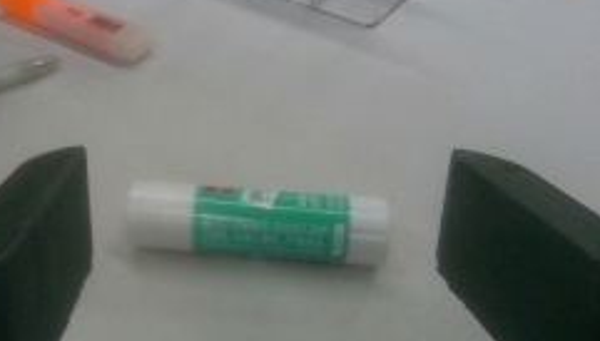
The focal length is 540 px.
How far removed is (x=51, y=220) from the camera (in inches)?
2.93

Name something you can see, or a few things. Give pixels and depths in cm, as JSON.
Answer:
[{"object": "green-labelled glue stick", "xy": [257, 220], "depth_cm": 19.6}]

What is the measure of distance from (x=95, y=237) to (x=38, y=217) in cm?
15.1

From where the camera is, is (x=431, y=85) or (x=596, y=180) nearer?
(x=596, y=180)

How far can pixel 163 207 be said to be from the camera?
195 millimetres

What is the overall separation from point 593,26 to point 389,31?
126 mm

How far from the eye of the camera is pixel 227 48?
1.035 ft

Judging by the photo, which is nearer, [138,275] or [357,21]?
[138,275]

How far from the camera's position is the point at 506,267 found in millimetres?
89

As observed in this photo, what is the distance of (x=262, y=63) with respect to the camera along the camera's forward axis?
0.307 m

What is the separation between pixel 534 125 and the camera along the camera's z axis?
0.935 ft

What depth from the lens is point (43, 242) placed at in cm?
7.2

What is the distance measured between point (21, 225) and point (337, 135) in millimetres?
210

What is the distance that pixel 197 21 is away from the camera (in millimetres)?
335

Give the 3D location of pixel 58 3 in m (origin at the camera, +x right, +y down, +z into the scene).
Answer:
(-0.149, -0.103, 0.312)

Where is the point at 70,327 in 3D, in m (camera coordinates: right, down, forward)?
(-0.081, 0.056, 0.184)

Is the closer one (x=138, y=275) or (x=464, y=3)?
(x=138, y=275)

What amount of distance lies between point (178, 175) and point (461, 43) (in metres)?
0.194
